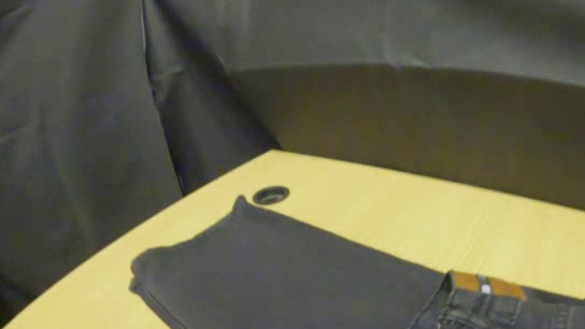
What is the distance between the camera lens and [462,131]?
1.364 ft

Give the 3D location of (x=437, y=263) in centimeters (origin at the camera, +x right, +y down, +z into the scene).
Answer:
(14.6, 11.4, 31.3)

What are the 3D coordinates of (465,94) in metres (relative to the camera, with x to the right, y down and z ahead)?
(0.206, -0.109, 0.386)

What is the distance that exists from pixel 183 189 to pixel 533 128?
736 mm

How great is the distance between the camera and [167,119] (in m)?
0.769

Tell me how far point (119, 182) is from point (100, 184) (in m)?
0.073

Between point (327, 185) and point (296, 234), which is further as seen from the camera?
point (327, 185)

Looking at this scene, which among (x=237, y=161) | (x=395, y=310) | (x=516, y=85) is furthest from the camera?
(x=237, y=161)

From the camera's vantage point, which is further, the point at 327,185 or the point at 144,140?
the point at 144,140

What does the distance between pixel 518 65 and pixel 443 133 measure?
0.507 feet

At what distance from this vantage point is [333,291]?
0.269m

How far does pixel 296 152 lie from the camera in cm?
66.4

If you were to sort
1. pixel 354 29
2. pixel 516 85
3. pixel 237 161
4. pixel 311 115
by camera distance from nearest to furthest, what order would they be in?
pixel 516 85 → pixel 354 29 → pixel 311 115 → pixel 237 161

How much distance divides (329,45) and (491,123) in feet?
0.855

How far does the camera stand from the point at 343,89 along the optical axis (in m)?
0.504

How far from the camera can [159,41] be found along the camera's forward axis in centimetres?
69.8

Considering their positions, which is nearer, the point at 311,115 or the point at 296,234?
the point at 296,234

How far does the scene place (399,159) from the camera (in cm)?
51.5

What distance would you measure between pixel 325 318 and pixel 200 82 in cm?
60.0

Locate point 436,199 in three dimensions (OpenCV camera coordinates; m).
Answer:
(0.194, 0.051, 0.435)

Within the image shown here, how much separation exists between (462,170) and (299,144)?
303 mm

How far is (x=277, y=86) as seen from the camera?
0.576 m

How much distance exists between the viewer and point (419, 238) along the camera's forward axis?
36.1 centimetres
